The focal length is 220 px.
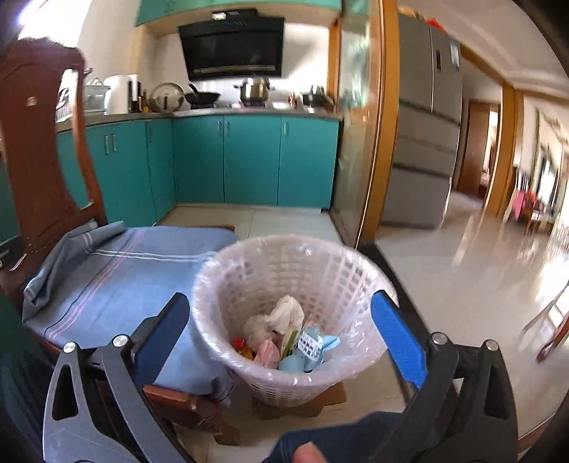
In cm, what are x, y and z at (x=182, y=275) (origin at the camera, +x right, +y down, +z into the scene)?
(-17.3, 7.8, 34.9)

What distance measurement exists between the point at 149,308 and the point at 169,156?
1.508m

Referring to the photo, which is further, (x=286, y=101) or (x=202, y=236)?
(x=286, y=101)

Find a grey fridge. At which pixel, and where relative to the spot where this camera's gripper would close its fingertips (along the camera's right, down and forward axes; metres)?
(423, 142), offset (1.070, -0.701, 1.170)

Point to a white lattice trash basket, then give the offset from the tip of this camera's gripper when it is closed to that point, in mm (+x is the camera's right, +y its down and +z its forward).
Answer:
(341,274), offset (109, 43, 255)

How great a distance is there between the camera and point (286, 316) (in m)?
0.378

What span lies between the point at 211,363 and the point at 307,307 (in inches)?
10.08

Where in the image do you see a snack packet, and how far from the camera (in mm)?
(309, 347), 301 mm

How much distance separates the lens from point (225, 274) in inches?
12.59

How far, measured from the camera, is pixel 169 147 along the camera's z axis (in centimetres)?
141.7

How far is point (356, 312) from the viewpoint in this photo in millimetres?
344

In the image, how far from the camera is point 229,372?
23.1 centimetres

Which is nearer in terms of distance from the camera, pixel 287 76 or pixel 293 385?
pixel 293 385

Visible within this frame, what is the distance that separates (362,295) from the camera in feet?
1.115

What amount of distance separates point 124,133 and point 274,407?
130.9cm

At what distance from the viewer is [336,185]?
5.238 feet

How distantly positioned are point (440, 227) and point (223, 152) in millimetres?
2065

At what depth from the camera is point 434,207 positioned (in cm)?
153.5

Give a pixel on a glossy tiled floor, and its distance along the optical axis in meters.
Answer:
(462, 267), 1.157 meters

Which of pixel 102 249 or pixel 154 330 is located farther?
pixel 102 249

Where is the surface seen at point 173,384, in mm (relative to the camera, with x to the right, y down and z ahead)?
(-119, 169, 175)
